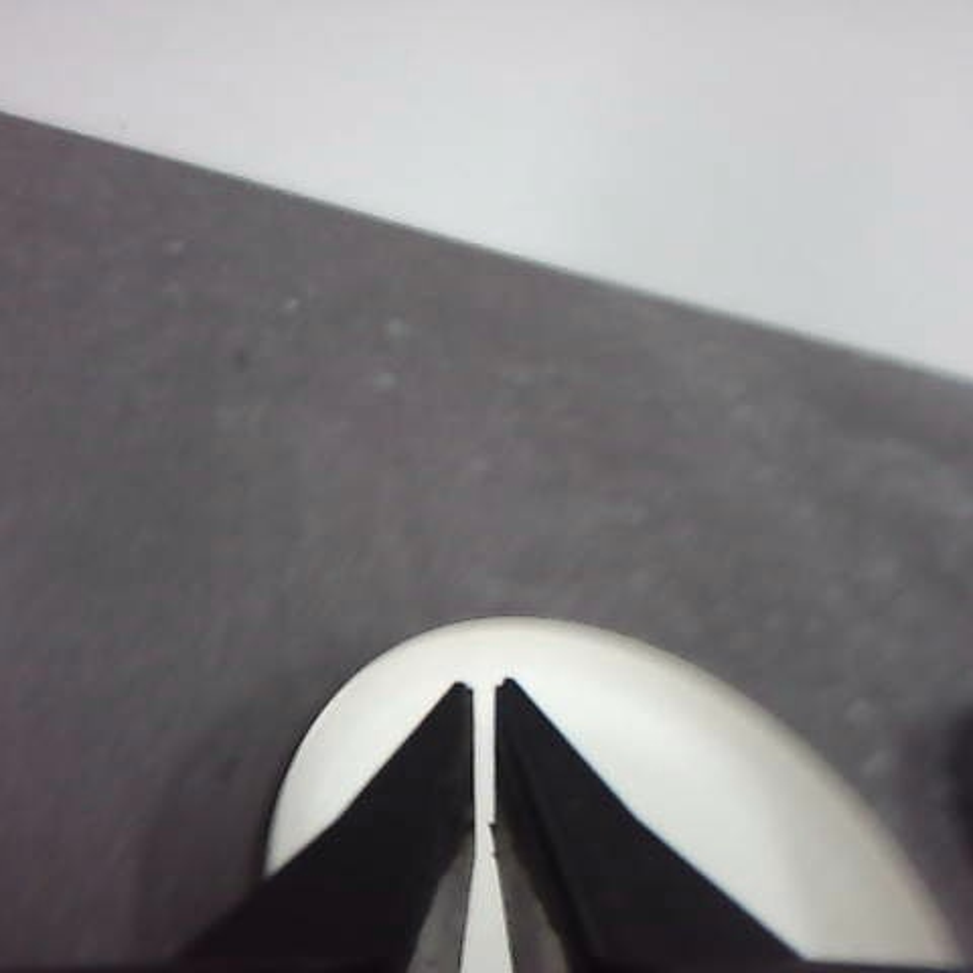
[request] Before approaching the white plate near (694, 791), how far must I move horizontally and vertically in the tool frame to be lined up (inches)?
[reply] right by 2.8 and down by 5.4
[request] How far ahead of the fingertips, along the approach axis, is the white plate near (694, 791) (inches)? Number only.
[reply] 6.1
